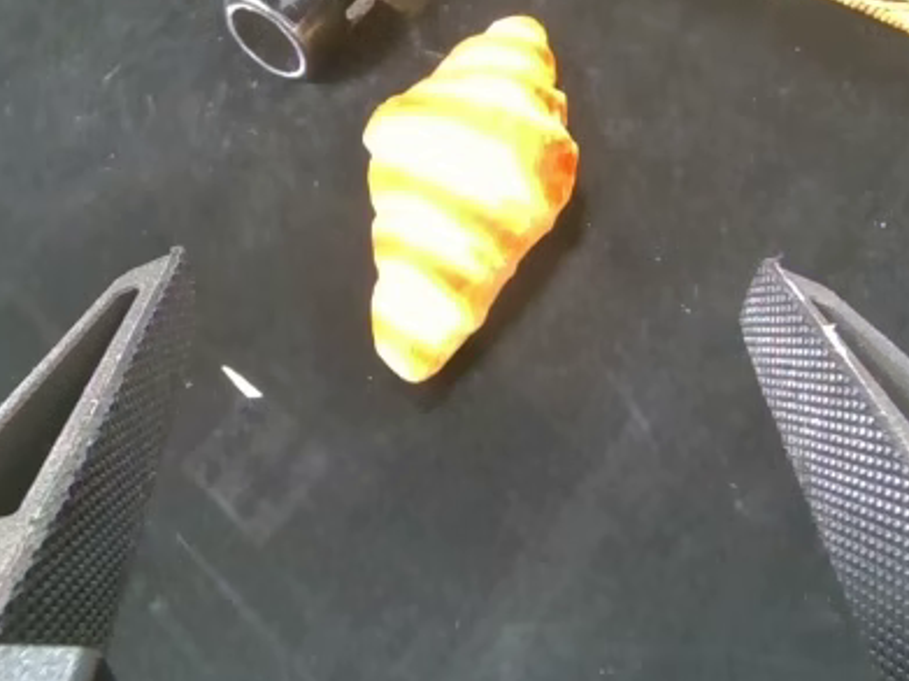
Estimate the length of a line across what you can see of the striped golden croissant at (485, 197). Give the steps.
Actual size ≈ 7.4 cm
Edge pixels: (376, 203), (571, 193)
Size in the image = √((571 − 376)² + (203 − 193)²) = 195 px
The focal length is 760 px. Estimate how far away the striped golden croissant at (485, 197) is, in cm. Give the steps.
Depth = focal length × actual size / size in the image = 760 × 7.4 / 195 = 28.8 cm
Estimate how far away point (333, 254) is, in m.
0.326
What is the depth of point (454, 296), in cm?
27.7
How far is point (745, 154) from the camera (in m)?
0.293
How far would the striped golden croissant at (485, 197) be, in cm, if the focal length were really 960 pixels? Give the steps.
Depth = focal length × actual size / size in the image = 960 × 7.4 / 195 = 36.4 cm
